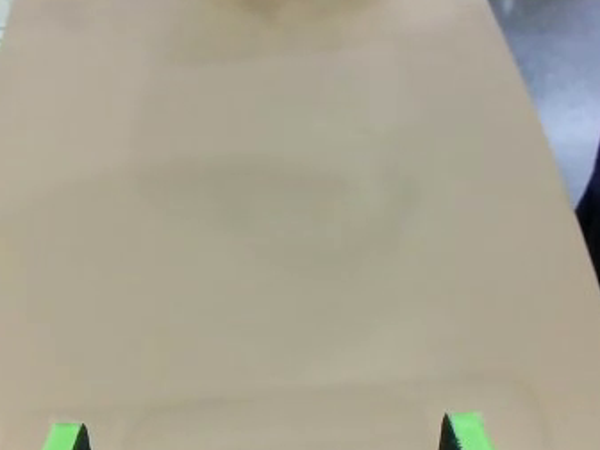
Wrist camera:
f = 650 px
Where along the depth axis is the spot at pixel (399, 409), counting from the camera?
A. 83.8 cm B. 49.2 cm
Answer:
B
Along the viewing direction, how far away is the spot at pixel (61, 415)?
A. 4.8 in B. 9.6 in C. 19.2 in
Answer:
C
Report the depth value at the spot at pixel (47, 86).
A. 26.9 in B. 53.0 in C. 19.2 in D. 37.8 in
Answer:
A
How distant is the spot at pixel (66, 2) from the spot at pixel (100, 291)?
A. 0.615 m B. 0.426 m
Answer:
B
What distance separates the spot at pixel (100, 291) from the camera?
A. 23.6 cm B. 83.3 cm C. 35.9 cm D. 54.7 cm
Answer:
D
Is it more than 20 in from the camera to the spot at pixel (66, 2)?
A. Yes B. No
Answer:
A
